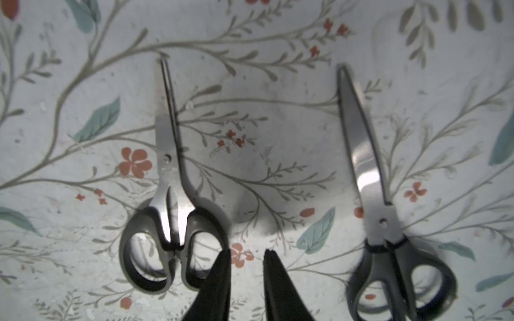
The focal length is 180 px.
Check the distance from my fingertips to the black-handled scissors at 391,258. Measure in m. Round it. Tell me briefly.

The gap from the gripper tips to the black-handled scissors at 391,258 is around 0.09 metres.

